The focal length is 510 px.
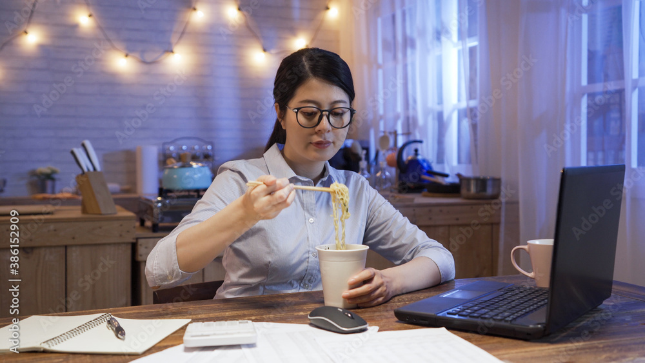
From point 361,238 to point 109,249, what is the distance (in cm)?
138

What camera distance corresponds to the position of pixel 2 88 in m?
3.87

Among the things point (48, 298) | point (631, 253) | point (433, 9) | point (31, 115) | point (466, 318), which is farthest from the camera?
point (31, 115)

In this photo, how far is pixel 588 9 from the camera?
2.06 m

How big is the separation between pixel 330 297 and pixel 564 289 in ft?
1.40

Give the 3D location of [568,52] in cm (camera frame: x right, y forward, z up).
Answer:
(103, 214, 54)

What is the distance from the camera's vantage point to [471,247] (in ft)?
8.71

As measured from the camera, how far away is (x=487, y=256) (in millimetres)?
2664

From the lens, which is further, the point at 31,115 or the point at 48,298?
the point at 31,115

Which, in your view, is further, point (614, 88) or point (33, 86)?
point (33, 86)

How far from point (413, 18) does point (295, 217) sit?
2.57 metres

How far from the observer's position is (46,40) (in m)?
3.97

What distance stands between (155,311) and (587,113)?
72.3 inches

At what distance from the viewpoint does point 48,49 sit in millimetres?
3977

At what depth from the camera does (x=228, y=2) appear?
4449 mm

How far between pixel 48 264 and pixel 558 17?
247 cm

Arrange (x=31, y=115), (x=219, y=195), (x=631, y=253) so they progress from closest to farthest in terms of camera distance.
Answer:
(x=219, y=195) → (x=631, y=253) → (x=31, y=115)

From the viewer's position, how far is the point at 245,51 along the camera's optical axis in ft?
14.8

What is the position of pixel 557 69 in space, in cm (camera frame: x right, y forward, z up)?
(102, 222, 48)

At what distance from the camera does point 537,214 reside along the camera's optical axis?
7.59 feet

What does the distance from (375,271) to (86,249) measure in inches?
66.2

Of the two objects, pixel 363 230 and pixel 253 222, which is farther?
pixel 363 230

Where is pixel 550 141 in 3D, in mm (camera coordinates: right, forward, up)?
(1001, 2248, 176)
